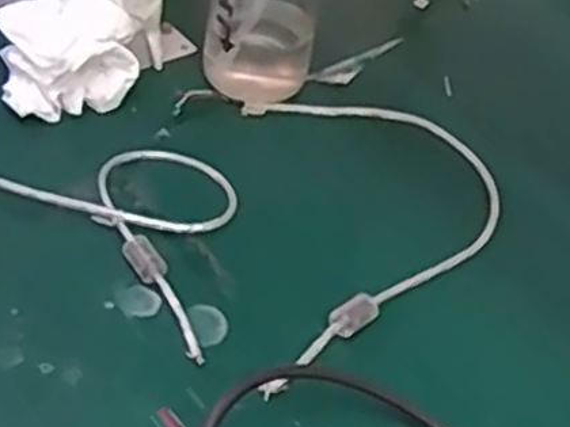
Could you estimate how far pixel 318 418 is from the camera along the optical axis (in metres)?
0.455

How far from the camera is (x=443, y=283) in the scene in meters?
0.533

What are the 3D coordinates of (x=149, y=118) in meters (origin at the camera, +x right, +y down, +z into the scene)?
(-0.088, -0.062, 0.585)

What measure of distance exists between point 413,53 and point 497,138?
10.1cm

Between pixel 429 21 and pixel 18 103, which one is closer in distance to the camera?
pixel 18 103

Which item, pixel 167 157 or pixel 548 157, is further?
pixel 548 157

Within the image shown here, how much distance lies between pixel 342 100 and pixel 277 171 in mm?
98

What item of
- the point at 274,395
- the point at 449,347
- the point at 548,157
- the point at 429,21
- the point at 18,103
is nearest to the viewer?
the point at 274,395

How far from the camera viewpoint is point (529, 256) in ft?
1.826

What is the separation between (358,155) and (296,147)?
0.041 meters

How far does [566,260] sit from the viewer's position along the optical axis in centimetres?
56.0

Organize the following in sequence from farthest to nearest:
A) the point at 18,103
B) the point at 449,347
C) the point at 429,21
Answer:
1. the point at 429,21
2. the point at 18,103
3. the point at 449,347

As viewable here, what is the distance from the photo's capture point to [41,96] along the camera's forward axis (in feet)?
1.846

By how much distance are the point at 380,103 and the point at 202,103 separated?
0.130 metres

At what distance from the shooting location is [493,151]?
623 millimetres

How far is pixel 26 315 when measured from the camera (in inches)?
18.53

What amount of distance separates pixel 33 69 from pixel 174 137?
98mm

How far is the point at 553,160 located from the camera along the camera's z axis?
2.053 ft

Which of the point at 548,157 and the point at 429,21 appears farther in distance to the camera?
the point at 429,21

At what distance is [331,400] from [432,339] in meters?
0.078

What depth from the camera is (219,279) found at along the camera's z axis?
0.509 m

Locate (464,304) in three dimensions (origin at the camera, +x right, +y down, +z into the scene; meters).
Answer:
(0.103, 0.052, 0.527)

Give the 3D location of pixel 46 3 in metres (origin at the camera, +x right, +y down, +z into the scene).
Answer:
(-0.148, -0.130, 0.554)
